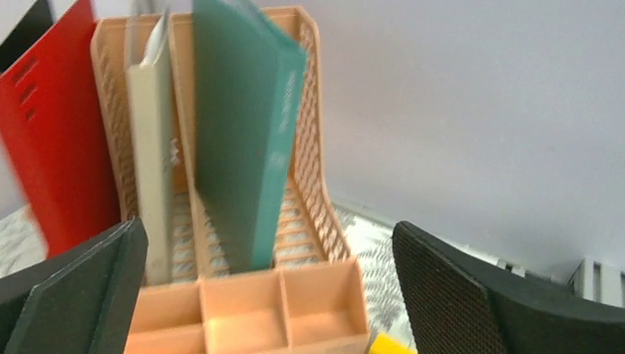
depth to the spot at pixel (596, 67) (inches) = 19.0
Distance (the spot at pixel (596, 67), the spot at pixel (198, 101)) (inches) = 17.9
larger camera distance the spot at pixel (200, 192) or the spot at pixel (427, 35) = spot at pixel (200, 192)
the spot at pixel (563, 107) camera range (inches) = 20.4
